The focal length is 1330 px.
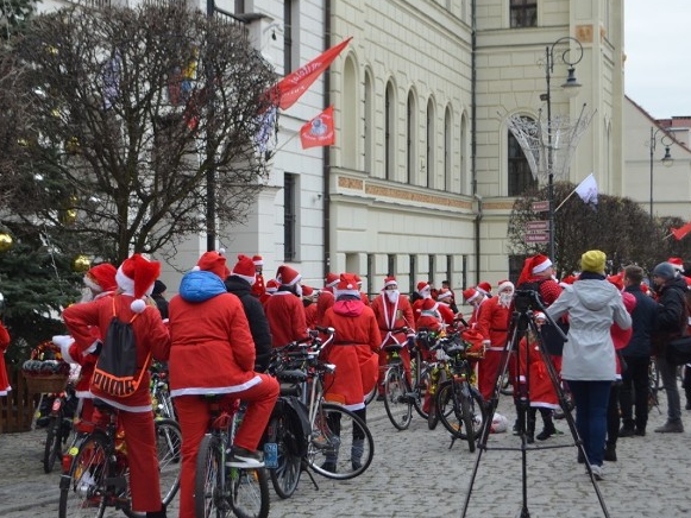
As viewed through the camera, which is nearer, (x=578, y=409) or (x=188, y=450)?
(x=188, y=450)

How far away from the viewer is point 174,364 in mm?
8580

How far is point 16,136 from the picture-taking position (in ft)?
34.8

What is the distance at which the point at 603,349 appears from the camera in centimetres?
1131

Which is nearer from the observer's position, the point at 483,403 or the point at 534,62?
the point at 483,403

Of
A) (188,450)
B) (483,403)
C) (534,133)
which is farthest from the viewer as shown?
(534,133)

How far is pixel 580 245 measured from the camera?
39808 mm

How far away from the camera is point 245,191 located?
57.8 ft

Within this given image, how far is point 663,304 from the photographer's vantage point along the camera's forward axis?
50.3ft

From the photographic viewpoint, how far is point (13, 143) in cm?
1059

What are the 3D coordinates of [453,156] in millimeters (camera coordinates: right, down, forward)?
(3811, -3625, 47042)

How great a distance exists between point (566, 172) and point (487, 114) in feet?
12.3

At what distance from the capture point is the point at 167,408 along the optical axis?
1251 cm

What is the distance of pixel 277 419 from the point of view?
406 inches

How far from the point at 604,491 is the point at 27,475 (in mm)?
5087

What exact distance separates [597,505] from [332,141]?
16.8m

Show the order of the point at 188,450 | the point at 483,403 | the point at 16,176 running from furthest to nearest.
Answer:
the point at 483,403 > the point at 16,176 > the point at 188,450

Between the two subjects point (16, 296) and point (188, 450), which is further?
point (16, 296)

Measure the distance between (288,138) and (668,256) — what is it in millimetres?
29333

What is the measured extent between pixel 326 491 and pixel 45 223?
6.20 meters

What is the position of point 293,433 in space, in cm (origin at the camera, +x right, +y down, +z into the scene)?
(-41, 138, 1050)

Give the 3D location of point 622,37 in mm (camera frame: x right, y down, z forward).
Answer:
(12048, -9649, 58295)

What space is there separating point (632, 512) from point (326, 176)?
2356 cm
